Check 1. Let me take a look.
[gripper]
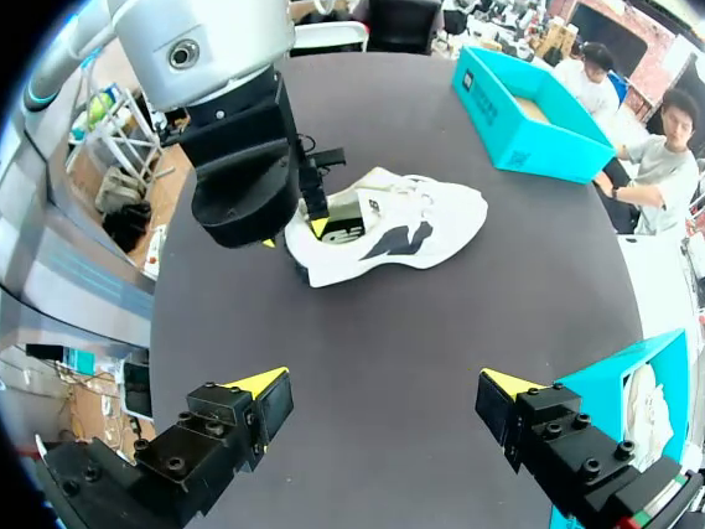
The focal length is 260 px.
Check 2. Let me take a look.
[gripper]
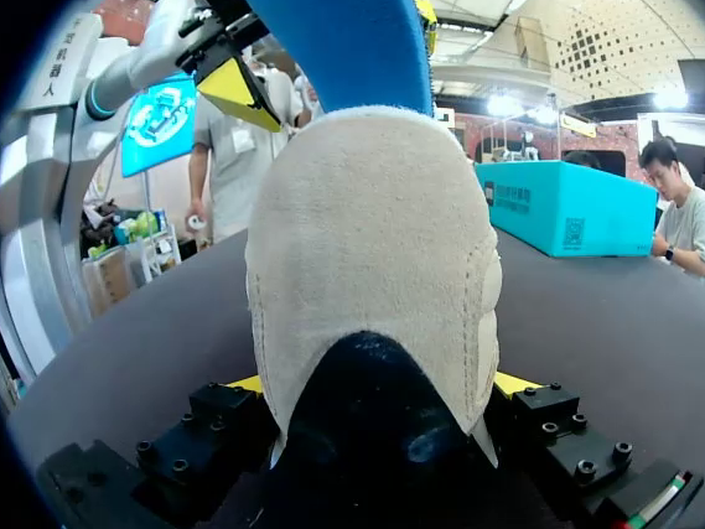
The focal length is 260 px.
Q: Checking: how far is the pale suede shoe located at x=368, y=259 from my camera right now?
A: 5.6 cm
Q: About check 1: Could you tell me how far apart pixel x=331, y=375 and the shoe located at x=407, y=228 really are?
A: 20.6 cm
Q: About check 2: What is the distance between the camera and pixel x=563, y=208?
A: 26.7 cm
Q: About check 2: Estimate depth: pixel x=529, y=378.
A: 11.4 cm
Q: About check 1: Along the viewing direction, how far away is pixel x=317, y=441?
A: 27.6 cm
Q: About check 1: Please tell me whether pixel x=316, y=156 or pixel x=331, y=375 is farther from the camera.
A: Pixel x=331, y=375
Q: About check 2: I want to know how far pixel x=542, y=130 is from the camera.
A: 408.9 cm
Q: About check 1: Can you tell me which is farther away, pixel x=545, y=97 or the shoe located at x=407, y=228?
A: Pixel x=545, y=97
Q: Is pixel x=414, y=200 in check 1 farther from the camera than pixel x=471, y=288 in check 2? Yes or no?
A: Yes
